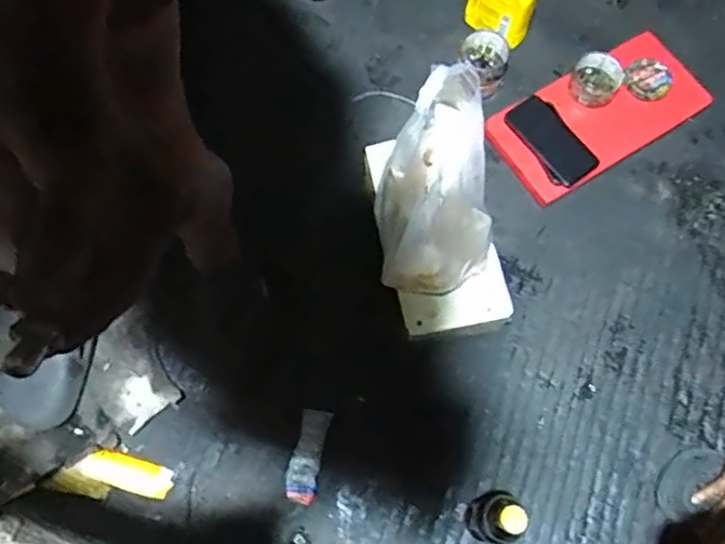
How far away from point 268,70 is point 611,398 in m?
0.780

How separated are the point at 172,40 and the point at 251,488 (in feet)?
2.046

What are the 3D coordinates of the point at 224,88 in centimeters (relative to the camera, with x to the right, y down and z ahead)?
(-24.9, -33.2, 119.5)

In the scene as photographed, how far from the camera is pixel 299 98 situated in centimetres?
114.0

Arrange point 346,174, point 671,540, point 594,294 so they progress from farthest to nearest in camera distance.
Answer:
point 346,174 → point 594,294 → point 671,540

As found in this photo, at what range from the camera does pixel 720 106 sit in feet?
3.487

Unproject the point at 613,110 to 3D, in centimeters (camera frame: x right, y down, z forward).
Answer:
(40.9, -26.2, 103.9)

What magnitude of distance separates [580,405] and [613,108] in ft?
1.565

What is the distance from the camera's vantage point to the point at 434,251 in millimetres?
847

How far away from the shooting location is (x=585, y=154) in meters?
1.011

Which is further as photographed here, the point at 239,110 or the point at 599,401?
the point at 239,110

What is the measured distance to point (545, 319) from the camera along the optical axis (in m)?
0.983

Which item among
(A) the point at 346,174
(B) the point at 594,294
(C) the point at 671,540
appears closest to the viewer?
(C) the point at 671,540

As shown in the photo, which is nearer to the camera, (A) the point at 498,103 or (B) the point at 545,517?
(B) the point at 545,517

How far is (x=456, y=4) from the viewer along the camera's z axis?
115.3 cm

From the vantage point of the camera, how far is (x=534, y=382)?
954 millimetres

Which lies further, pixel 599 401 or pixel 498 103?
pixel 498 103

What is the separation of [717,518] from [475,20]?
85.3 cm

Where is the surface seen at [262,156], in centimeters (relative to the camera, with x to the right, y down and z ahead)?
(-18.5, -21.4, 122.2)

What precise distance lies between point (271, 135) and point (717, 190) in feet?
2.511

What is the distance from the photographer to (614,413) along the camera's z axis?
0.932 meters

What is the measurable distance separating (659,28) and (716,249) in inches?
18.15

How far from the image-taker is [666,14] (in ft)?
3.876
